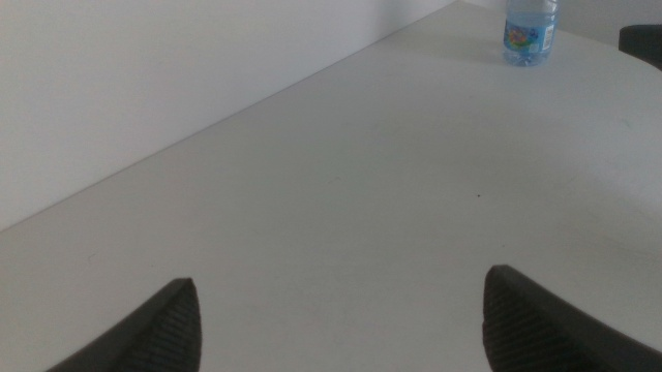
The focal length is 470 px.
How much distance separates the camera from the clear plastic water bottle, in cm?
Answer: approximately 61.5 centimetres
